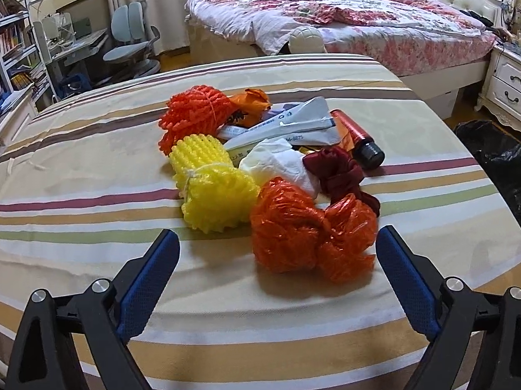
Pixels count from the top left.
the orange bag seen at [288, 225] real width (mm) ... 40
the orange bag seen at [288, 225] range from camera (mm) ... 131
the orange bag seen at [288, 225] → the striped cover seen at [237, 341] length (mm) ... 74
